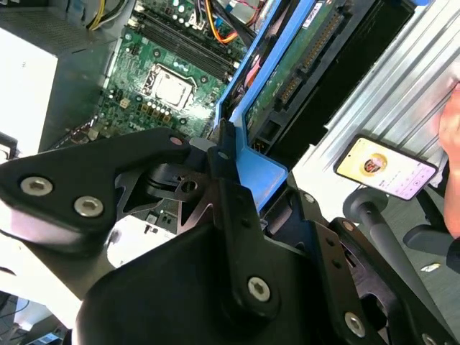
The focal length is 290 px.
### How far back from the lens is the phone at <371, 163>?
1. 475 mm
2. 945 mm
1

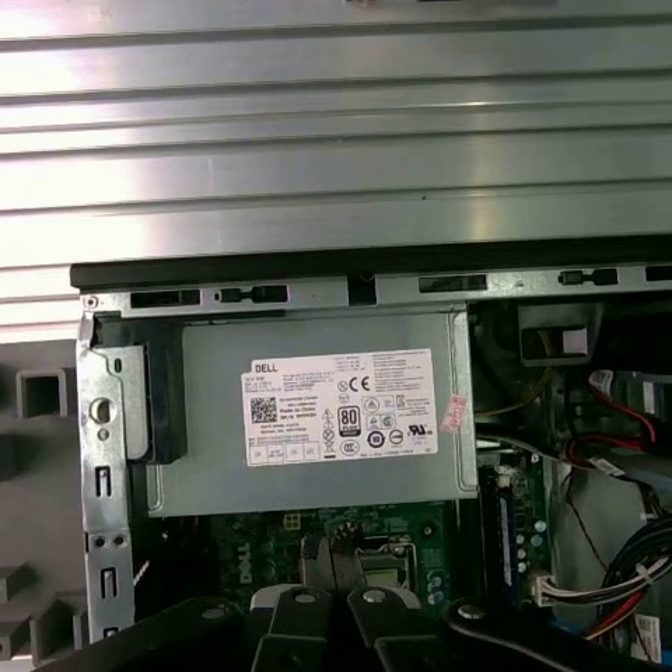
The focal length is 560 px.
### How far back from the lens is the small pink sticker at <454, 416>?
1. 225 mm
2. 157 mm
1

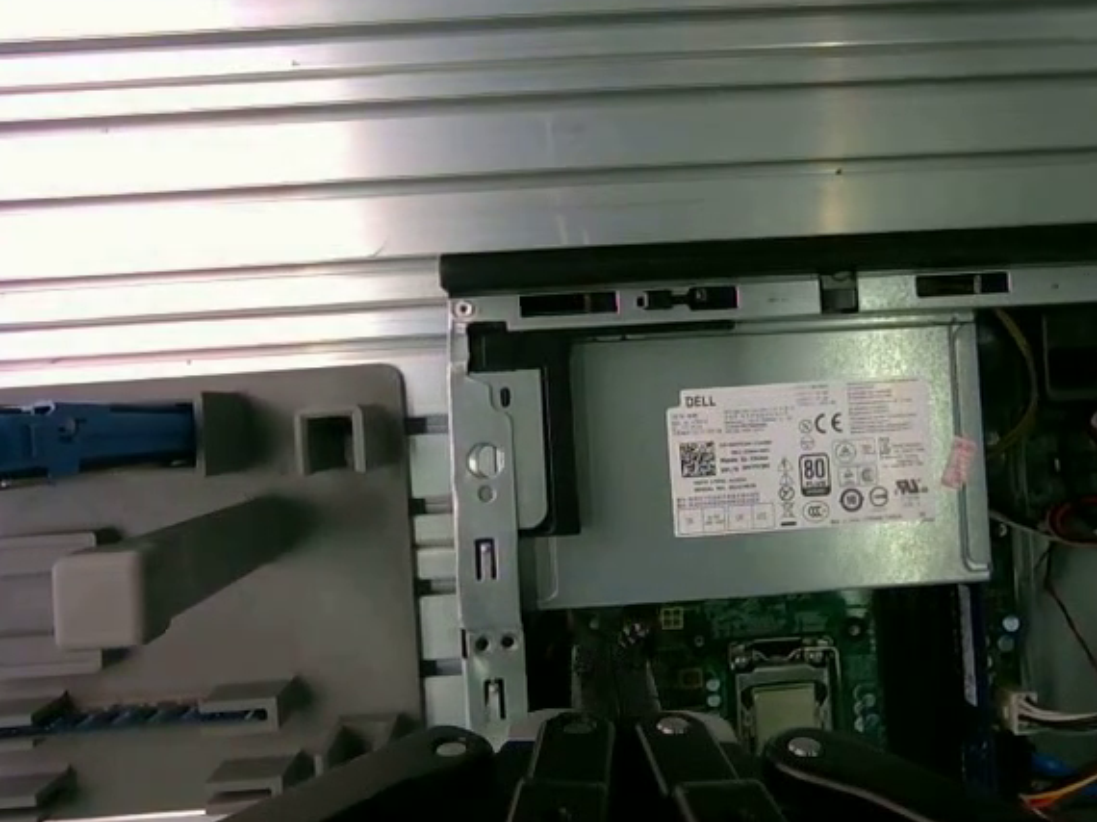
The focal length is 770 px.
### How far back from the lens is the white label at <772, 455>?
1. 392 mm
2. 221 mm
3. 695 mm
2

